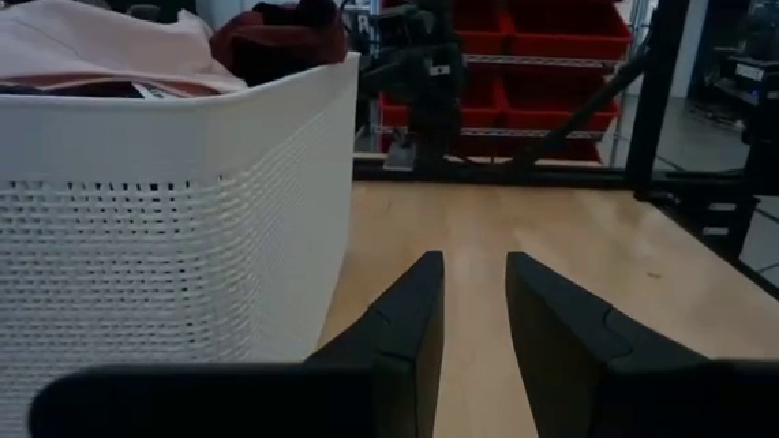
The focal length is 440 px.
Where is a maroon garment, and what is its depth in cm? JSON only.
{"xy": [277, 41], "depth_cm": 26.0}
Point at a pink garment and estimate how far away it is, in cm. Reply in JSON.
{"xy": [74, 42], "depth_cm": 20.9}
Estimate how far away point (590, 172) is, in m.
0.825
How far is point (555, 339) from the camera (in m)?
0.075
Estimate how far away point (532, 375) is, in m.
0.088
